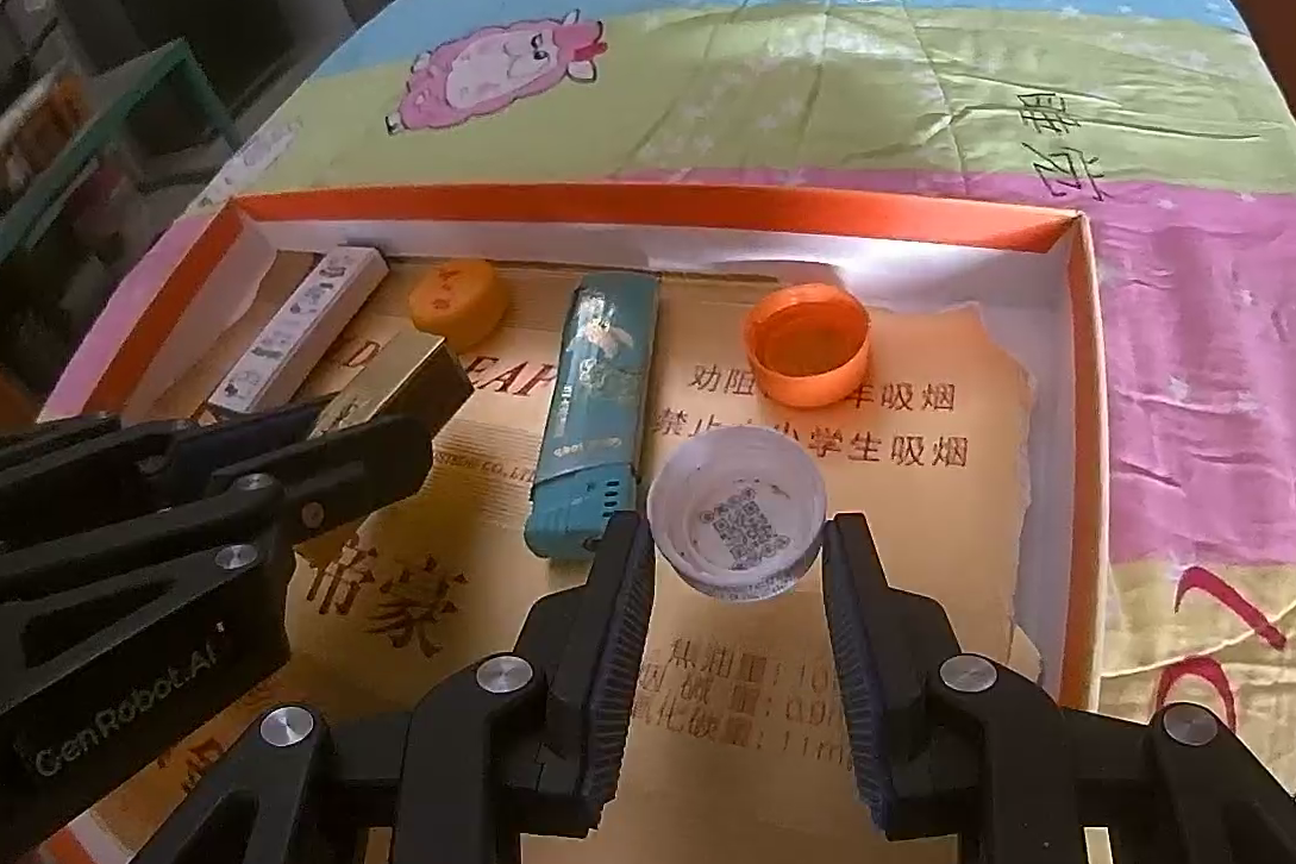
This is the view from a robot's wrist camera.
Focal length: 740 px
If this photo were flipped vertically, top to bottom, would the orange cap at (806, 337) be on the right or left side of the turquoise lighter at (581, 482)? Right
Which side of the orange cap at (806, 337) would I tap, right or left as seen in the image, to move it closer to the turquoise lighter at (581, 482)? Right
